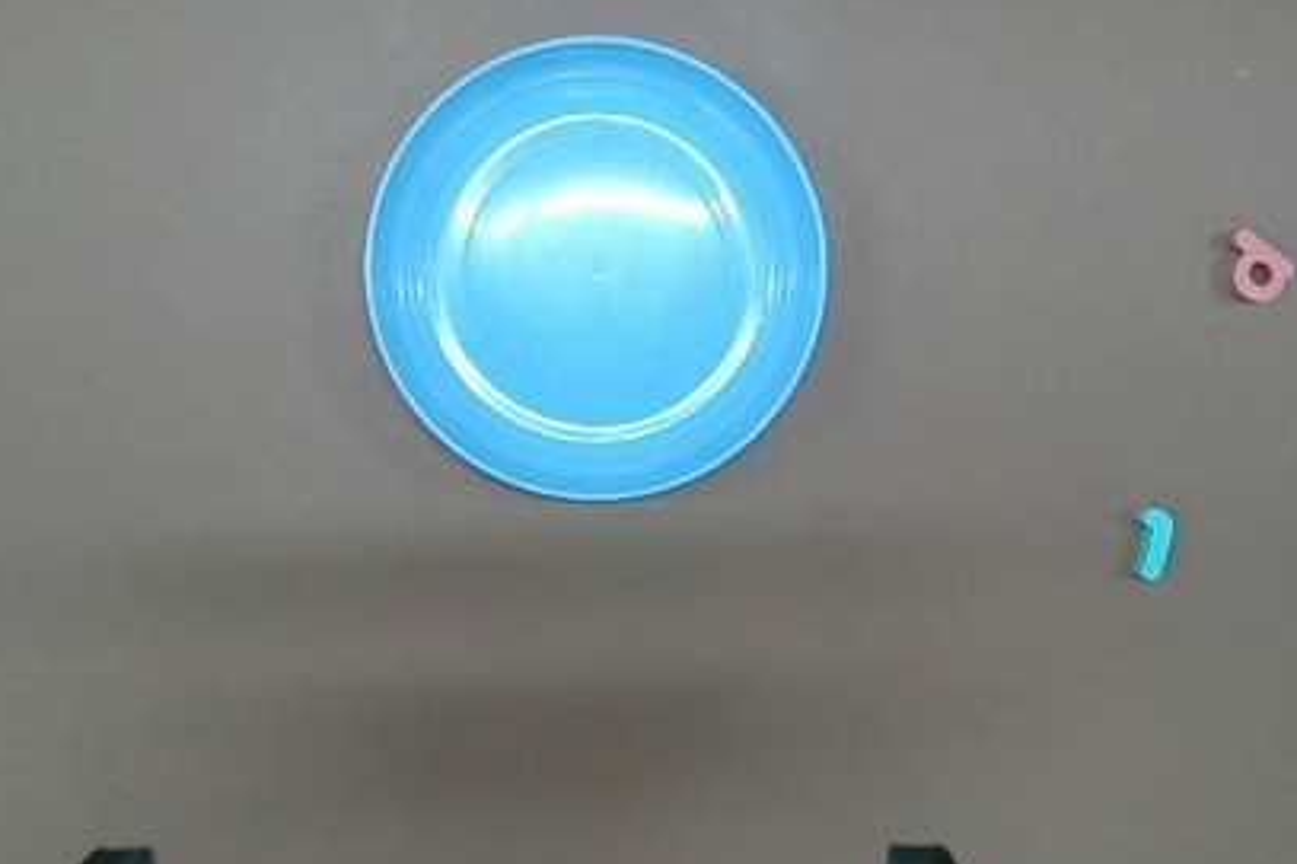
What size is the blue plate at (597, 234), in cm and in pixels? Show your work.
Actual size ≈ 19.9 cm
Edge pixels: (433, 105), (760, 432)
Apparent size = √((760 − 433)² + (432 − 105)²) = 462 px
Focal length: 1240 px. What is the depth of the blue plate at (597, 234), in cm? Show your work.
Distance from the camera = focal length × actual size ÷ apparent size = 1240 × 19.9 ÷ 462 = 53.4 cm
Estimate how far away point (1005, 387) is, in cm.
56.3
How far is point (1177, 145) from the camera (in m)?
0.558
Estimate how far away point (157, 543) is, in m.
0.553
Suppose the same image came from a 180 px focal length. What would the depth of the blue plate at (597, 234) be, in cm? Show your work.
Distance from the camera = focal length × actual size ÷ apparent size = 180 × 19.9 ÷ 462 = 7.8 cm
